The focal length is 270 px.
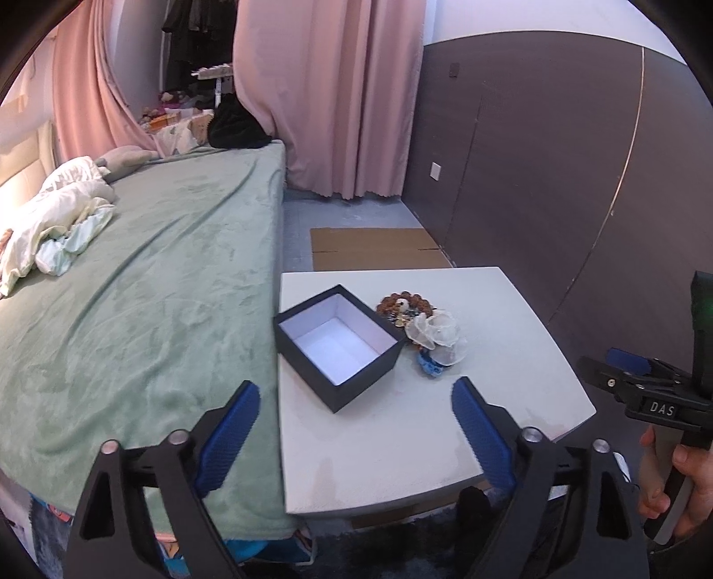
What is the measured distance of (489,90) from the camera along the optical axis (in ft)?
2.599

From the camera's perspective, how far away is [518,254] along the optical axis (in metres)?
0.883

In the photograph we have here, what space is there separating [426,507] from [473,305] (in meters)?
0.531

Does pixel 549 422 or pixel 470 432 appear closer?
pixel 470 432

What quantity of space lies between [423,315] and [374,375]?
107 mm

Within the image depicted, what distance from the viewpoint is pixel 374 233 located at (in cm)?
152.0

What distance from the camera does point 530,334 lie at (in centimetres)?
40.6

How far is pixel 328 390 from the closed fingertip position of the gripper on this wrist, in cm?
15.2

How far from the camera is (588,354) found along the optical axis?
58.8 centimetres

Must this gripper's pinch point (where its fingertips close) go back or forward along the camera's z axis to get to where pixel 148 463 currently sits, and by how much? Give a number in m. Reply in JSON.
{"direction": "back", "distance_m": 0.077}

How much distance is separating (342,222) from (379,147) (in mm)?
566

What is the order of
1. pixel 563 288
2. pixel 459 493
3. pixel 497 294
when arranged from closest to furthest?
pixel 497 294 → pixel 459 493 → pixel 563 288

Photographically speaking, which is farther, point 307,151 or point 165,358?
point 307,151

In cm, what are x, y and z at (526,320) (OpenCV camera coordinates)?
(30.9, 2.9, 43.1)

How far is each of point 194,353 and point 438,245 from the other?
1.397m

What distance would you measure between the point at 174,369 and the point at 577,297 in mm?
970

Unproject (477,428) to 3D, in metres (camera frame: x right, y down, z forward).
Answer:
(0.043, 0.044, 0.084)

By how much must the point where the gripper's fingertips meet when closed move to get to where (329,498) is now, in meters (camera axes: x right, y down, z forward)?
(-0.027, 0.154, 0.089)

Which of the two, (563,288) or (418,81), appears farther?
(418,81)

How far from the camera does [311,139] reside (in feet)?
4.842

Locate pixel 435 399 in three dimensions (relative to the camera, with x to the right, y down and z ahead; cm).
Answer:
(9.7, 11.7, 31.6)

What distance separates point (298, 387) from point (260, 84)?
156.1 cm

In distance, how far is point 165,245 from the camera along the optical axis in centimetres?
51.3

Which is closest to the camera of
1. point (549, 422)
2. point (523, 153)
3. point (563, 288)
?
point (549, 422)

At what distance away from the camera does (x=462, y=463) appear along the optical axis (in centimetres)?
25.1

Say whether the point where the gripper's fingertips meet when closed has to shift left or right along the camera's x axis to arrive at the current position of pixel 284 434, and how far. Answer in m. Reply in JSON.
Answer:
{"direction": "left", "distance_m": 0.078}

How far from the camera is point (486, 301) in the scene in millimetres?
461
